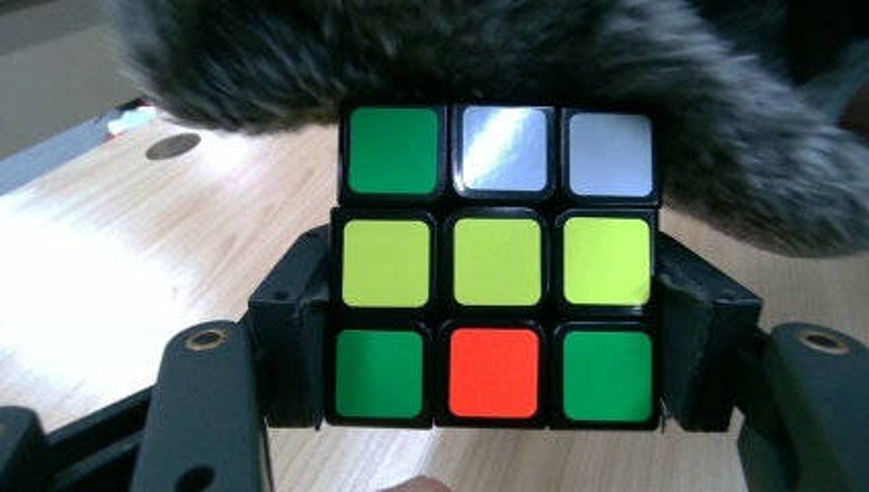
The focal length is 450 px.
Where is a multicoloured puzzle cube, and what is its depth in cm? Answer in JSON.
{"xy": [492, 322], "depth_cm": 8.2}
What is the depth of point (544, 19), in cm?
6.7
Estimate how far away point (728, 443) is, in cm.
16.3
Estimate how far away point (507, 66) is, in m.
0.074
